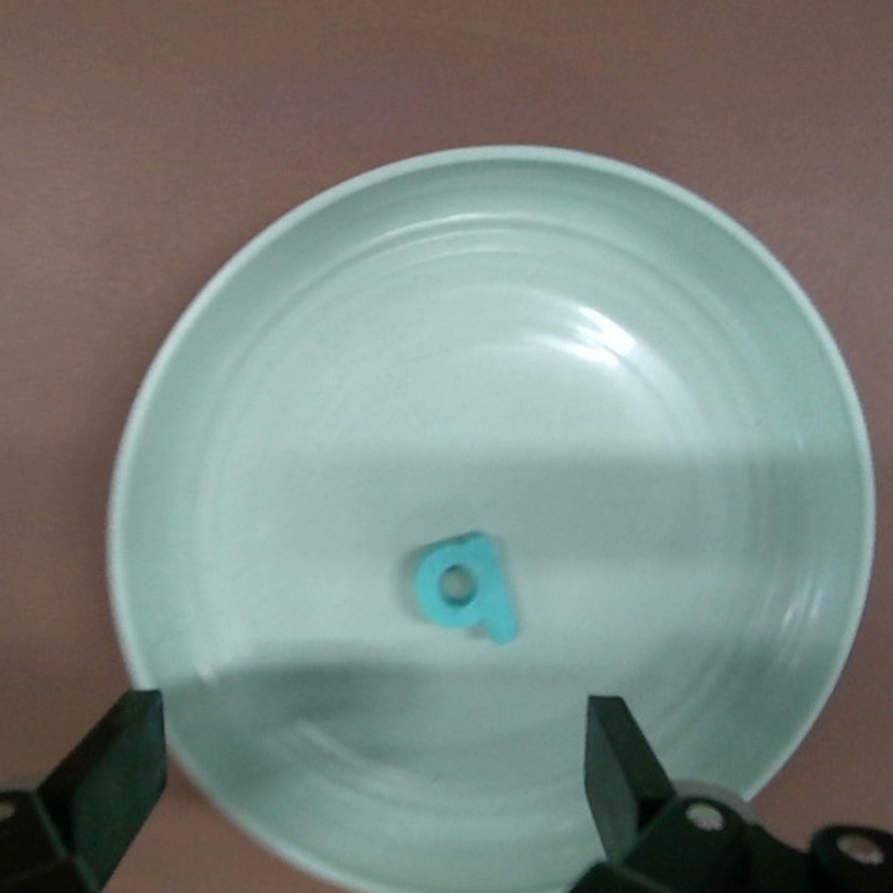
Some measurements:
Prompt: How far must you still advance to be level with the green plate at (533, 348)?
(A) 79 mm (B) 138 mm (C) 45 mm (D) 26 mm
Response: C

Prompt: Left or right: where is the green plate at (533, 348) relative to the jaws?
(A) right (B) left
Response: A

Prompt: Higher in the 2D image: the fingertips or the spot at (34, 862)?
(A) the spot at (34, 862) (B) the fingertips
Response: B

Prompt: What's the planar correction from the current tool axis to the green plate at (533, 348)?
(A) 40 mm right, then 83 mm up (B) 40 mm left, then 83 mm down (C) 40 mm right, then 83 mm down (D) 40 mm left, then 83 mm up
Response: A

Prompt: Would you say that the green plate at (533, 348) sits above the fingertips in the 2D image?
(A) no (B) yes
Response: B

